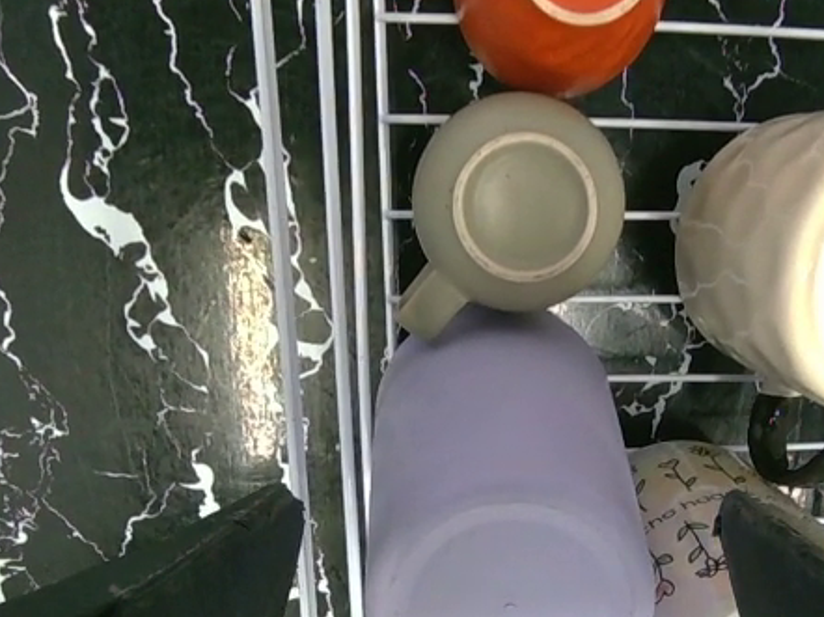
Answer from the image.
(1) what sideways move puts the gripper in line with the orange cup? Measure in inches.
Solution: 0.4 right
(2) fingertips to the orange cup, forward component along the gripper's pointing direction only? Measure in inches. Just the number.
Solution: 4.5
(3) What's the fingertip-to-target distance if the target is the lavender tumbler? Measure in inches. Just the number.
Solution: 0.6
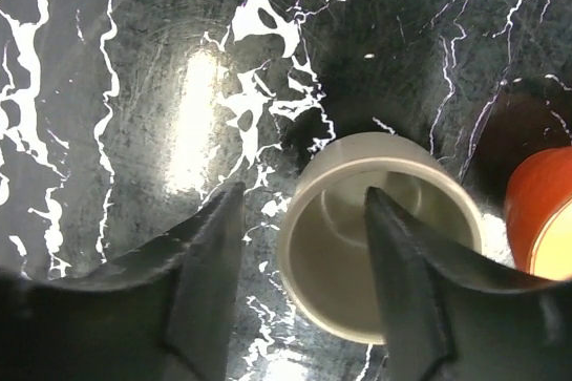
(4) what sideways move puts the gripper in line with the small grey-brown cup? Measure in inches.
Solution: 0.3 right
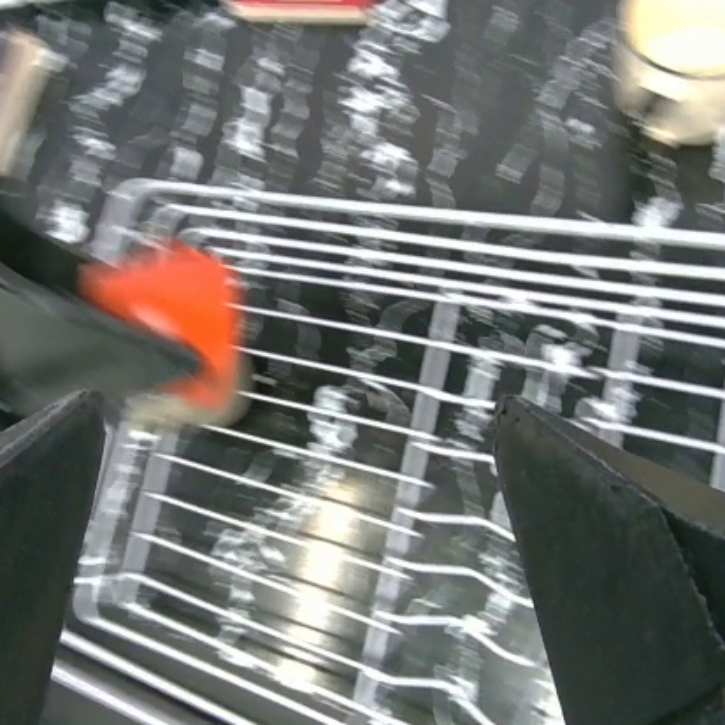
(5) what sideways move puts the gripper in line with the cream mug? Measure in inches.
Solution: 9.4 right
